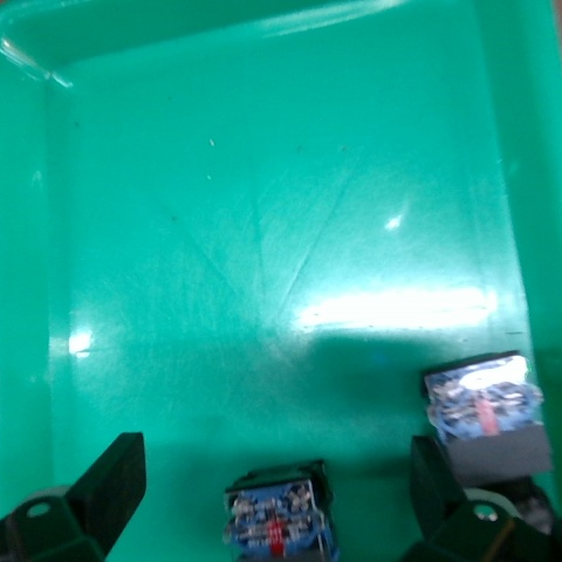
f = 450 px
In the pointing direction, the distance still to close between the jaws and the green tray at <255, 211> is 0.05 m.
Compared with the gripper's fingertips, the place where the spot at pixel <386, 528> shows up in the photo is lower.
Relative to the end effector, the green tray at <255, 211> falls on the left.
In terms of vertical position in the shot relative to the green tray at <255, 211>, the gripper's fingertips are further down.
